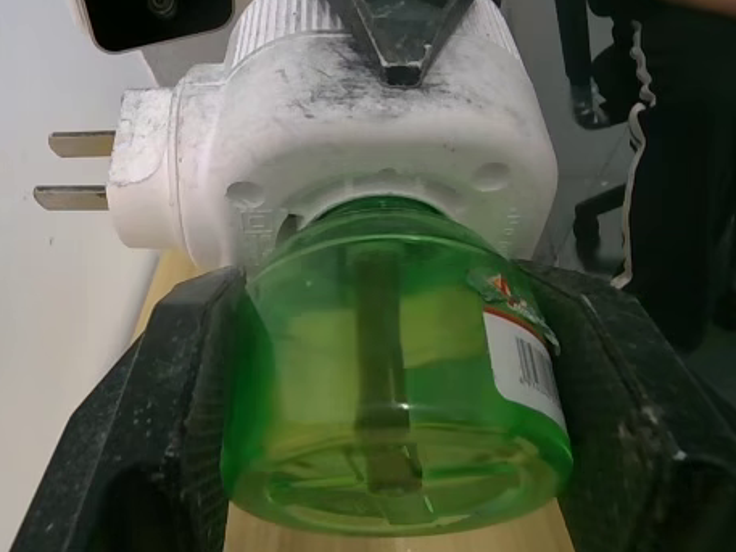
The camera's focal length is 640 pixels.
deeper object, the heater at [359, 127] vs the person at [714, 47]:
the person
